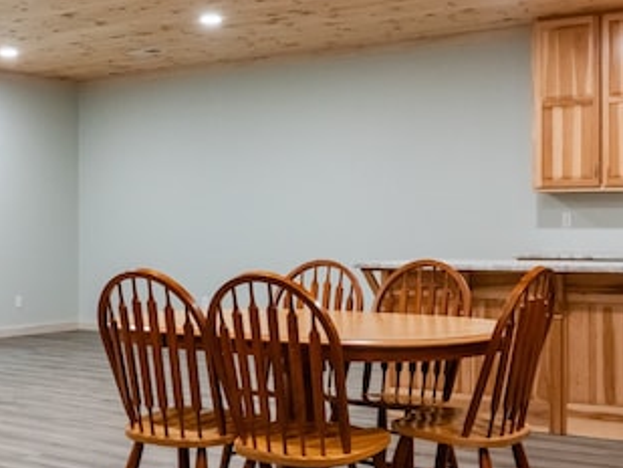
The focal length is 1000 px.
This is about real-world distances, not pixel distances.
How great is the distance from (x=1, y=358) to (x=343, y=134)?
11.1ft

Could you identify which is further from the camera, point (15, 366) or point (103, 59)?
point (103, 59)

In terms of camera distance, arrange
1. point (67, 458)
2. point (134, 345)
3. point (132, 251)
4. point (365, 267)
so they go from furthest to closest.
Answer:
point (132, 251), point (365, 267), point (67, 458), point (134, 345)

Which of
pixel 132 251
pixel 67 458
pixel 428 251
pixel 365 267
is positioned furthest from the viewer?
pixel 132 251

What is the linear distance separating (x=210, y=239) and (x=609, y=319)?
16.8 ft

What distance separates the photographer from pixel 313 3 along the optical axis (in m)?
6.75

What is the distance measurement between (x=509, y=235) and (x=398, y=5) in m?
2.04

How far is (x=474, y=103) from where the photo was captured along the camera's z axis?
7.91 m

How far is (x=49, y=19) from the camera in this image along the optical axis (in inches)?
282

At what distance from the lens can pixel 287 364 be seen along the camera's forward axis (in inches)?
116

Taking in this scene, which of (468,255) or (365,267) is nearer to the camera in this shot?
(365,267)

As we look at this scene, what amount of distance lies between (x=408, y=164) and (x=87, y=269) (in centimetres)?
381

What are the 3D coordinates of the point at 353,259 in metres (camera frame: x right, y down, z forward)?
(0.36, 0.22, 8.57)

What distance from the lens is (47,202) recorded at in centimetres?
998

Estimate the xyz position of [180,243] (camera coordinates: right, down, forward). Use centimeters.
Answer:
(-127, 9, 961)

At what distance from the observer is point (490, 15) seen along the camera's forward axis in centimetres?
719

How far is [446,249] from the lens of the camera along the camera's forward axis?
8061mm

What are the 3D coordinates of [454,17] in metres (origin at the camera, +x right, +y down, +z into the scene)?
(1.04, -1.57, 7.27)

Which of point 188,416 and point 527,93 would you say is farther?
point 527,93

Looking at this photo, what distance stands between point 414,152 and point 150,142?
2893mm

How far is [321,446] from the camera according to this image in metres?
2.77

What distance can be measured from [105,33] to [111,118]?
7.84 feet

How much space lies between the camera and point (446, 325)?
334 centimetres
